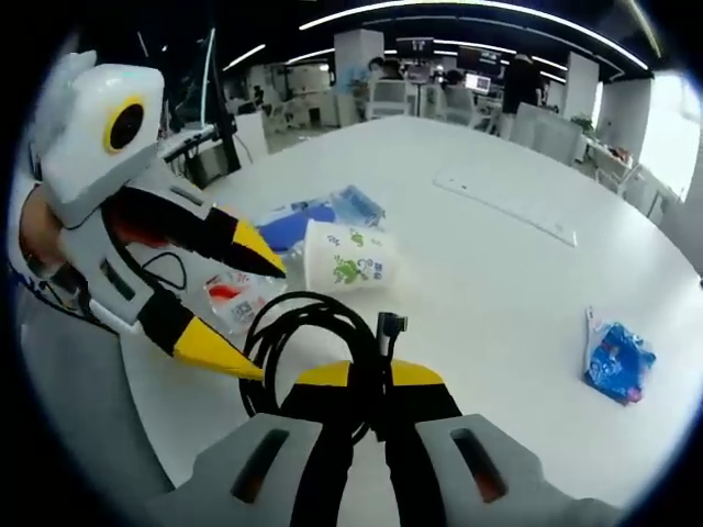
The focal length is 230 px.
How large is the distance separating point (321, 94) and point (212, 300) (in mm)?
4629

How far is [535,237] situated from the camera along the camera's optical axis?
11.35 inches

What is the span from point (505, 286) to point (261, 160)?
2.053 feet

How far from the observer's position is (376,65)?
8.471ft

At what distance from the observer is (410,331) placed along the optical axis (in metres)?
0.20

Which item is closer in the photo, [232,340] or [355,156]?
[232,340]

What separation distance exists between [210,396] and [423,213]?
1.155ft

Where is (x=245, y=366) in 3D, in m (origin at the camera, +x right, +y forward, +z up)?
(-0.060, 0.096, -0.055)

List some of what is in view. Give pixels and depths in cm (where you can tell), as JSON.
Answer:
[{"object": "cable", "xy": [313, 335]}, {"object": "red label", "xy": [227, 294], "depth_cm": 17.2}, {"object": "paper cup", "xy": [349, 258], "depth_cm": 19.9}]

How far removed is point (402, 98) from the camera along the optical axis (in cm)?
230.9

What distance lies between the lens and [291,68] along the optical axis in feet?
12.38

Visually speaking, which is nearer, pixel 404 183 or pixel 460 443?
pixel 460 443

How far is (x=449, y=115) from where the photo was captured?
7.576ft

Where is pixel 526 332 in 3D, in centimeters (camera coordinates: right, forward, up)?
(16.6, 18.6, -7.8)

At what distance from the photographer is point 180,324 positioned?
8.2 centimetres

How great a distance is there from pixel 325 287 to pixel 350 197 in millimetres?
169

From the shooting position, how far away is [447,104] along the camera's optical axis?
223.4 centimetres

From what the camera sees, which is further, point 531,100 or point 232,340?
point 531,100
